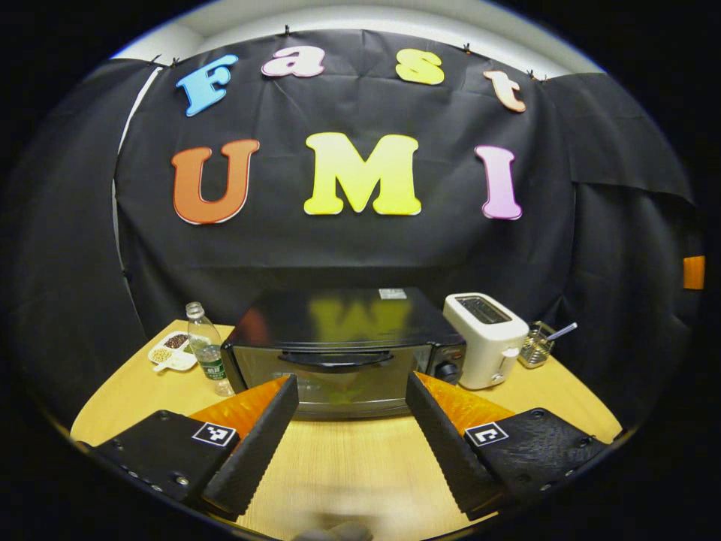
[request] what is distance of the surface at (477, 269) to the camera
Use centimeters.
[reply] Roughly 71.9 centimeters.
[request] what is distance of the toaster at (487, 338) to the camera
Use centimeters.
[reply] Roughly 34.1 centimeters.
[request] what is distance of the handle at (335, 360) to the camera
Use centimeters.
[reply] Roughly 25.2 centimeters.
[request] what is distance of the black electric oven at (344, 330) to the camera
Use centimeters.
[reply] Roughly 30.2 centimeters.
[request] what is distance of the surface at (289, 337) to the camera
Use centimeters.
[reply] Roughly 27.9 centimeters.
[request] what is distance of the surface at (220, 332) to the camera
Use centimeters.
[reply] Roughly 58.1 centimeters.
